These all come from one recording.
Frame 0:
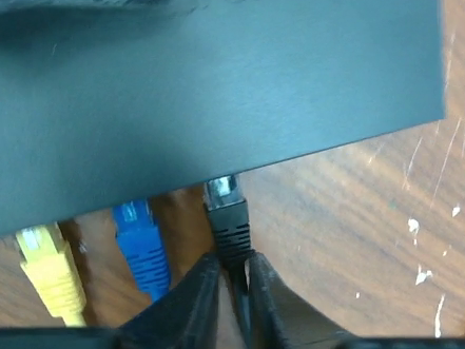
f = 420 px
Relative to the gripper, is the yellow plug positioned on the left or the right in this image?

left

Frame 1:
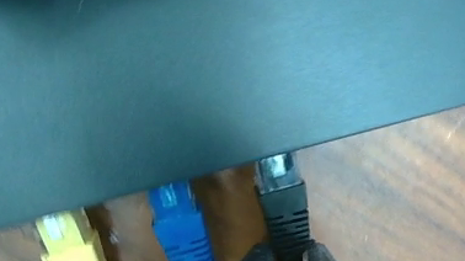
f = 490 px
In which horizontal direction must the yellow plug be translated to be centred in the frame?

right

